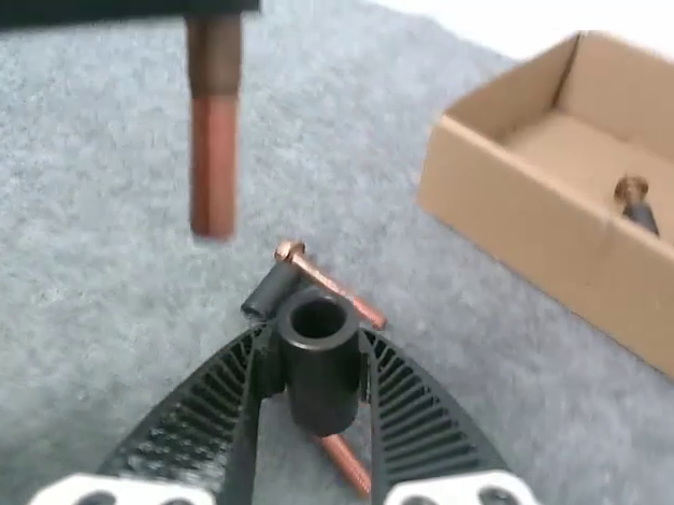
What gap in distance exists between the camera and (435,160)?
11.62 inches

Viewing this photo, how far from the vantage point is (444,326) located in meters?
0.267

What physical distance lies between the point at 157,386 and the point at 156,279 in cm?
6.5

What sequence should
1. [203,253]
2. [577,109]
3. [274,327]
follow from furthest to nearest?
[577,109], [203,253], [274,327]

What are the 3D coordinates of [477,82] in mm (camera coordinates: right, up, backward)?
(126, 152, -433)

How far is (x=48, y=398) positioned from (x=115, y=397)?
30 mm

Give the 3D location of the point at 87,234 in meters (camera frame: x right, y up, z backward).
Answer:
(-0.150, 0.011, -0.296)

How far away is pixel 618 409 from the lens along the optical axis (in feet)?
0.788

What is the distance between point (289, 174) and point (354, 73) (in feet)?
0.477

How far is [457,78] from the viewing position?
43.6 centimetres

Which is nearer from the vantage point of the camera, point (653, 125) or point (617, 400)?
point (617, 400)

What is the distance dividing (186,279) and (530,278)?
201 mm

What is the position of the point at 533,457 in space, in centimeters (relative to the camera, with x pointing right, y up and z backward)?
(9.1, -9.5, -22.4)

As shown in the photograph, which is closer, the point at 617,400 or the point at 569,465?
the point at 569,465

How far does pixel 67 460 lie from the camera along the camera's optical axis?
0.700ft

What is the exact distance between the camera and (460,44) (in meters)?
0.477

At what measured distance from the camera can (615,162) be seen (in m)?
0.366

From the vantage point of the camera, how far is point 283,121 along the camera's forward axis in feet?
1.243

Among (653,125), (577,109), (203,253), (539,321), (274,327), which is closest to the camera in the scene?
(274,327)

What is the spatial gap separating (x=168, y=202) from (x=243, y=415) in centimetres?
24.9

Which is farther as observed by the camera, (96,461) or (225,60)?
(96,461)

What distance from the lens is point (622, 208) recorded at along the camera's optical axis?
1.093ft

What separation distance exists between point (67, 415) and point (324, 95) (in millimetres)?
297
